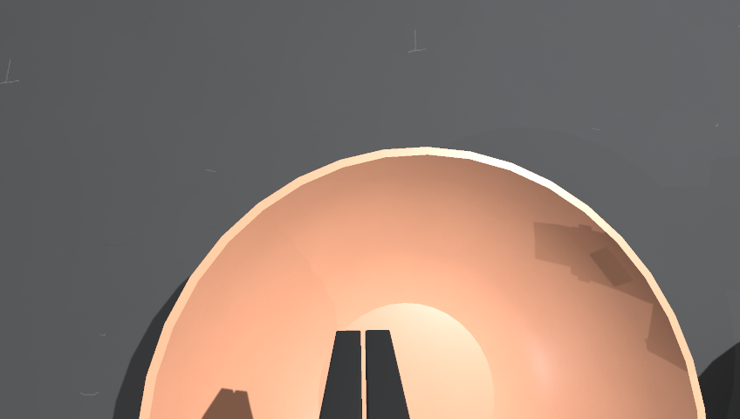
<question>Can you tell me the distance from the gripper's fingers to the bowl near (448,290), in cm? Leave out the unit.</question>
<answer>11.6</answer>
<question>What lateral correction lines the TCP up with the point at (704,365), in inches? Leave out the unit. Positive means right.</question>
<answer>+6.5</answer>
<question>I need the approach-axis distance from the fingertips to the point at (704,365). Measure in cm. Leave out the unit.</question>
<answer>10.2</answer>
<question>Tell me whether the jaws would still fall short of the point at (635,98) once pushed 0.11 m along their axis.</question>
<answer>yes</answer>
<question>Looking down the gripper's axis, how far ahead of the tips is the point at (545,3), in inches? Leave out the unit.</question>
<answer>7.6</answer>
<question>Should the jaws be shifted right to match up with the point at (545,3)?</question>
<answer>yes</answer>
